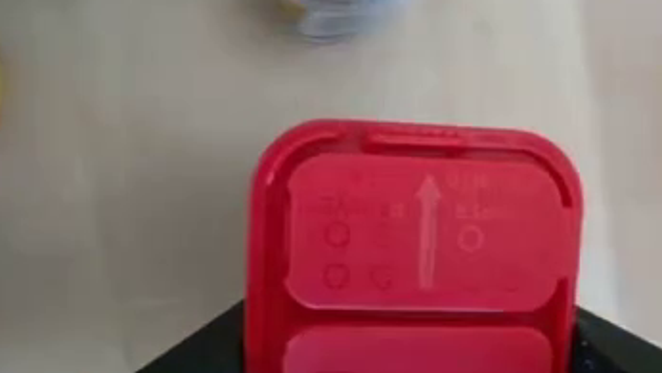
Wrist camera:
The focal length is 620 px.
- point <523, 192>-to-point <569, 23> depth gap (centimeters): 9.7
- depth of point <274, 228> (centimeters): 8.3
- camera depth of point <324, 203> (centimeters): 8.2
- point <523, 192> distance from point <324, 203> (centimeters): 2.7
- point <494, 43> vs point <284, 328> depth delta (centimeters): 9.4
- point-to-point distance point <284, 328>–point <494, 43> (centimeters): 12.3
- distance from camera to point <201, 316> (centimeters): 16.2
